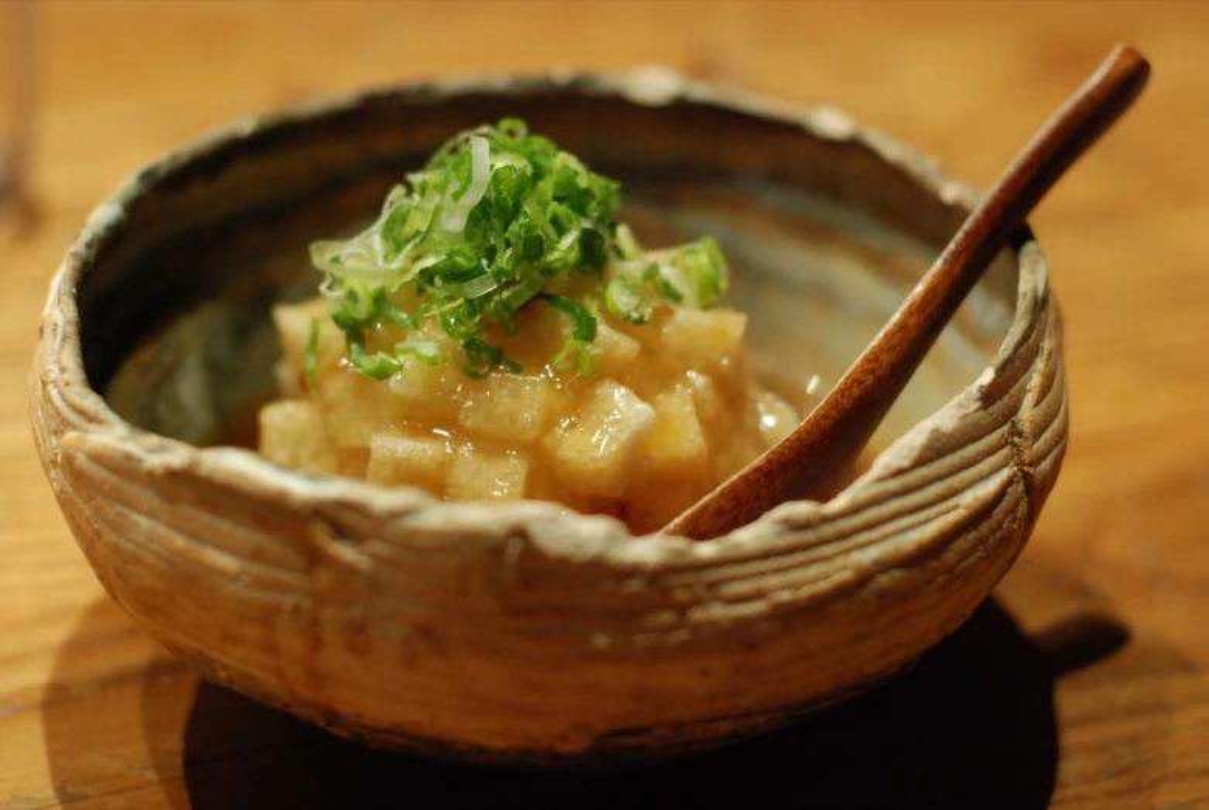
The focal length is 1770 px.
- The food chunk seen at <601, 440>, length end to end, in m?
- approximately 0.016m
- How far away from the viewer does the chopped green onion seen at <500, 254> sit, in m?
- approximately 0.260m
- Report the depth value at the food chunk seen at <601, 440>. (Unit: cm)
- approximately 25.1cm
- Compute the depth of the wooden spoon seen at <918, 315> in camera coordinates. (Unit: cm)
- approximately 25.9cm
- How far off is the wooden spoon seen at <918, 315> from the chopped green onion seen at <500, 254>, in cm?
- approximately 6.2cm
